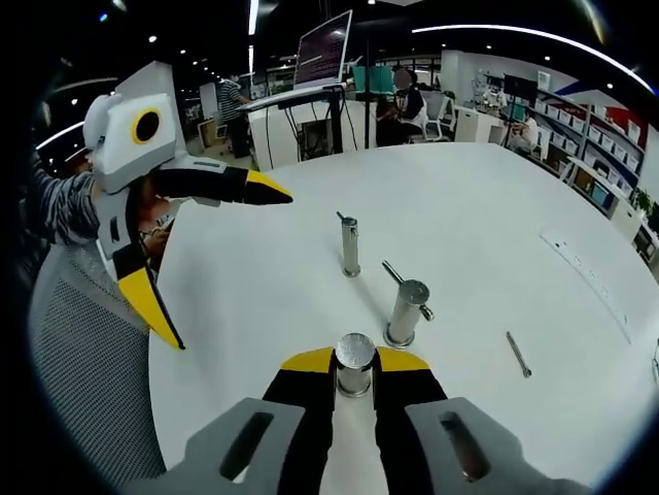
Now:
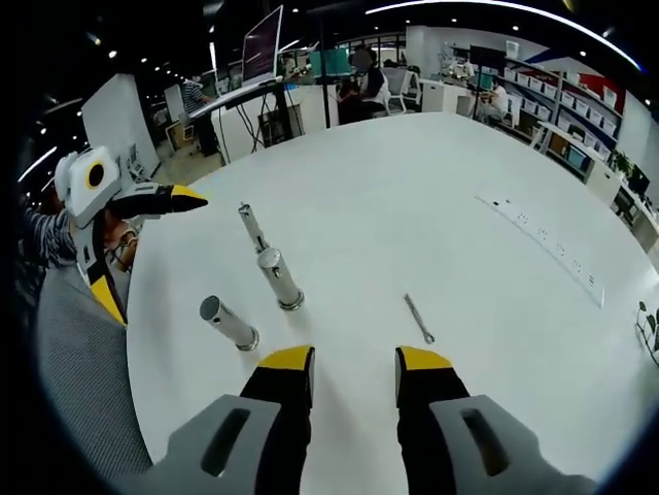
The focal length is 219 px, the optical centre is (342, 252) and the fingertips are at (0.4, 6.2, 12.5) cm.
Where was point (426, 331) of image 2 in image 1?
[524, 365]
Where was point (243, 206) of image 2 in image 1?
[346, 219]
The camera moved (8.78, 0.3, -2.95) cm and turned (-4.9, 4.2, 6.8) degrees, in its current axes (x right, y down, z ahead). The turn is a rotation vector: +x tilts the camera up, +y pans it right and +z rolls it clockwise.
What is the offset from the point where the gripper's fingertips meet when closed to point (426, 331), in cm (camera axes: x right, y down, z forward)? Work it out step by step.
In image 1: (524, 365)
Lens distortion: too large to triangulate
Depth by eye ≈ 17.1 cm
Right of the camera ≈ 7.2 cm
Down from the camera ≈ 6.9 cm
From the fingertips = (right, down, depth) - fingertips = (7.2, 6.9, 17.1) - (0.4, 6.2, 12.5) = (6.8, 0.7, 4.6) cm
Between the fingers? no
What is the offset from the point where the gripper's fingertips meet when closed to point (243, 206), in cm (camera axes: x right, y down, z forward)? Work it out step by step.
In image 1: (346, 219)
Lens distortion: too large to triangulate
Depth by eye ≈ 20.7 cm
Right of the camera ≈ -10.3 cm
Down from the camera ≈ -4.7 cm
From the fingertips = (right, down, depth) - fingertips = (-10.3, -4.7, 20.7) - (0.4, 6.2, 12.5) = (-10.7, -10.9, 8.2) cm
Between the fingers? no
